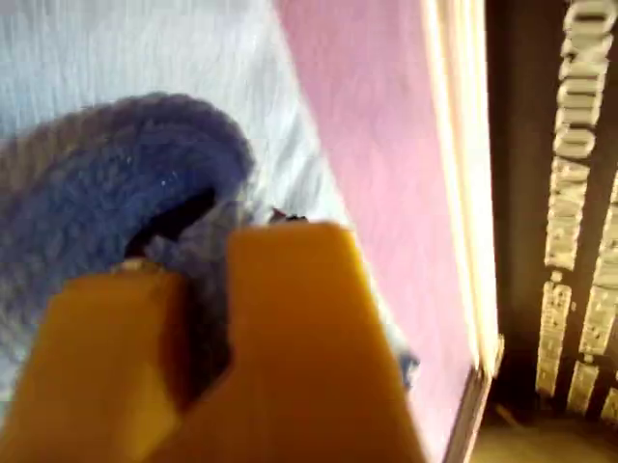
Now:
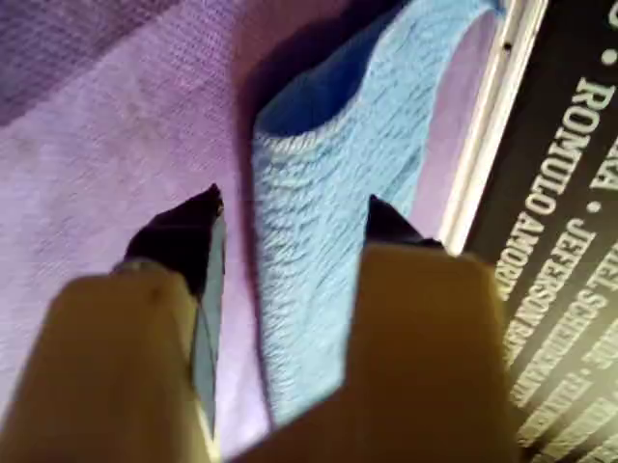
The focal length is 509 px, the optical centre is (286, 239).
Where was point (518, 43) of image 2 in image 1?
out of view
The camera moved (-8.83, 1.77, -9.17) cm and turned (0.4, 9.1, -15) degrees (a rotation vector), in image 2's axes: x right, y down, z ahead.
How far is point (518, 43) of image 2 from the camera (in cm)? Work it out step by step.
Same point in image 1: out of view, so can't triangulate
Depth ≈ 34.7 cm
